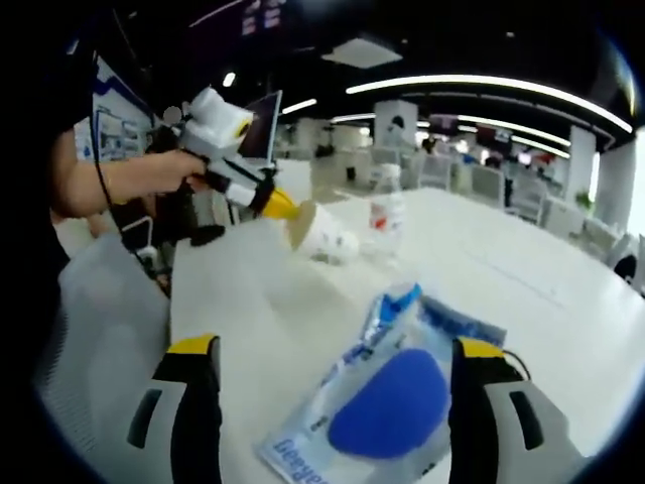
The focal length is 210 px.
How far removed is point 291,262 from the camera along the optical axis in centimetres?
39.7

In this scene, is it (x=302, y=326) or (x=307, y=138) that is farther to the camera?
(x=307, y=138)

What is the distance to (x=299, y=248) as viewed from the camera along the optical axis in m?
0.240

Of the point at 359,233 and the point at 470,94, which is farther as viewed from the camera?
the point at 470,94

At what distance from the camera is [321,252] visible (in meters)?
0.252

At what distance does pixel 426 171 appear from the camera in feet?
8.655

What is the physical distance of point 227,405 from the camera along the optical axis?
150 millimetres

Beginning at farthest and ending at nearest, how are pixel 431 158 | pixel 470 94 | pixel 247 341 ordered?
pixel 470 94 > pixel 431 158 > pixel 247 341

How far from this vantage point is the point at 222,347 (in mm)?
218

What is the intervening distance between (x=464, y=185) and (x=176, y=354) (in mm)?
5243

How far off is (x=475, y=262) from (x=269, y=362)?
1.406 feet

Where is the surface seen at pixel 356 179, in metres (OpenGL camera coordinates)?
(0.524, 1.460, -4.588)

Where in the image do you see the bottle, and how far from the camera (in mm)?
(386, 216), 353 mm

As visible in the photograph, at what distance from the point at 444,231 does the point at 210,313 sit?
57.4 centimetres

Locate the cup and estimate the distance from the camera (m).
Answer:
[323,235], 0.245 m

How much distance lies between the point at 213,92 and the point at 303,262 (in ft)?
1.044

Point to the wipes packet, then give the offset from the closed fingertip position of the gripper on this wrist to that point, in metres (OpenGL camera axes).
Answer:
(378, 403), offset (0.025, -0.070, -0.005)

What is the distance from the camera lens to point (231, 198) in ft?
0.717

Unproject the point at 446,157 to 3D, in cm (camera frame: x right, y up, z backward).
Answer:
(159.4, 122.7, -250.3)

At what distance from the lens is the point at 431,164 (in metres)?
2.578
